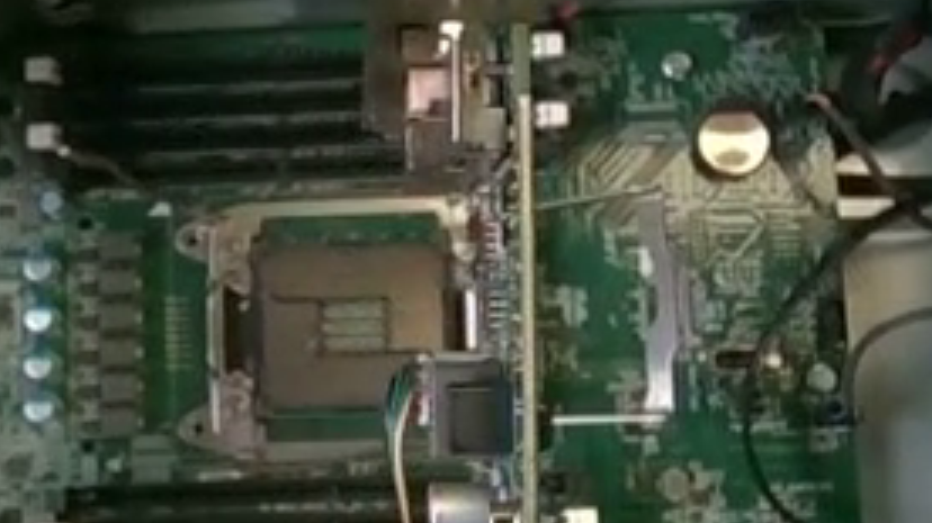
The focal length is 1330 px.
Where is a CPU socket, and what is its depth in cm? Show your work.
Position in the image: (332, 288)
Opposite edges: (209, 329), (469, 325)
Apparent size = sqrt((469 - 209)^2 + (329 - 325)^2) = 260 px
Real size ≈ 7.6 cm
Distance from the camera = focal length * real size / apparent size = 1330 * 7.6 / 260 = 38.9 cm
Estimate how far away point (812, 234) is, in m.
0.385
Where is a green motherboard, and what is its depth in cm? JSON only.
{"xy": [136, 490], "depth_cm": 38.5}
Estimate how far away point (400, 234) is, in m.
0.392
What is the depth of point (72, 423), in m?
0.393
